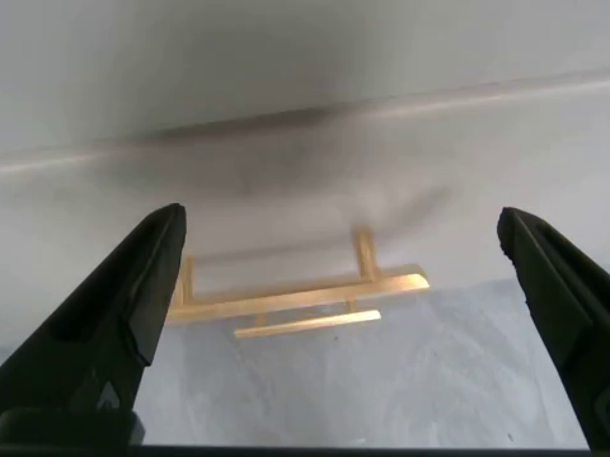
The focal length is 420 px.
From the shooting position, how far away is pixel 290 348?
0.648 metres

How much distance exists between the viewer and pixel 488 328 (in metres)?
0.624

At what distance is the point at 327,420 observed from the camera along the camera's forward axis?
61.3 centimetres

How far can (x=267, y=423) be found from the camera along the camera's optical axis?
2.040 ft

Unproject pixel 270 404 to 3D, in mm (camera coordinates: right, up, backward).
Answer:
(-53, -267, -629)

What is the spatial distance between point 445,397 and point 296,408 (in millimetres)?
221

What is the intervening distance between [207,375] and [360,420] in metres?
0.244

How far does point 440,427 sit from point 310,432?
0.623 ft

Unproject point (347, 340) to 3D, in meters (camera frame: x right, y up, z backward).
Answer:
(0.066, -0.174, -0.641)

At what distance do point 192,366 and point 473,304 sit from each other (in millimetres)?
451

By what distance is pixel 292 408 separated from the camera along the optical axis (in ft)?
2.046

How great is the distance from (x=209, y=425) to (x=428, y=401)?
332 millimetres

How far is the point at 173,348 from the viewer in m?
0.671

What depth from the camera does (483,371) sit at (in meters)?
0.609

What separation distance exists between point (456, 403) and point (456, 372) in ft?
0.141

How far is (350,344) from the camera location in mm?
639

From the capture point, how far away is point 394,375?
620 millimetres

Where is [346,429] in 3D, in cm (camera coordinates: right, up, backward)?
(6.1, -29.7, -60.7)
